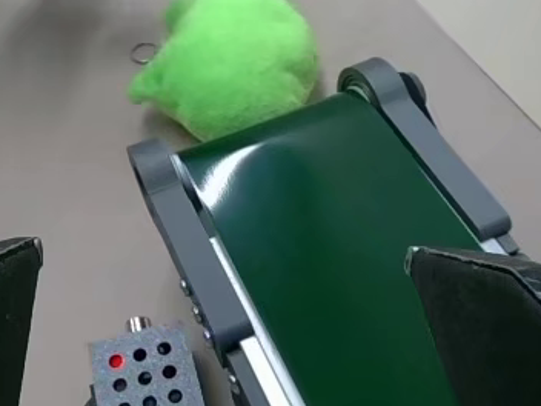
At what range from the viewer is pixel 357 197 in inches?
9.18

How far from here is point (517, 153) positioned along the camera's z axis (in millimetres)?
329

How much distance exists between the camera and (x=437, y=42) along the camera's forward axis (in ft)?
1.235

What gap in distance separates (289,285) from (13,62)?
0.245 meters

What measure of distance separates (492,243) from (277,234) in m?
0.075

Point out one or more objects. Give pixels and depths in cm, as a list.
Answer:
- toy (231, 56): 29.6 cm

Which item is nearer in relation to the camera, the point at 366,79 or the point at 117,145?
the point at 366,79

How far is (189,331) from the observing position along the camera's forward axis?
0.858ft

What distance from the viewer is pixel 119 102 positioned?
339 millimetres

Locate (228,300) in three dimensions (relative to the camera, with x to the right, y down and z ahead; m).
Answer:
(-0.014, 0.033, 0.202)

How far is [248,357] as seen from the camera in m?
0.194

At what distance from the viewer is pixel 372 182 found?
23.7 cm

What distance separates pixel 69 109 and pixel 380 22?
0.637 feet

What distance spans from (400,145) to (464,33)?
0.167 metres

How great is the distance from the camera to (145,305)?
0.267 meters

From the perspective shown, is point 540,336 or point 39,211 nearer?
point 540,336

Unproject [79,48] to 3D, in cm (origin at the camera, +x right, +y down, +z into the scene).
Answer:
(-11.7, -9.5, 36.2)

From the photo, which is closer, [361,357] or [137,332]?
[361,357]
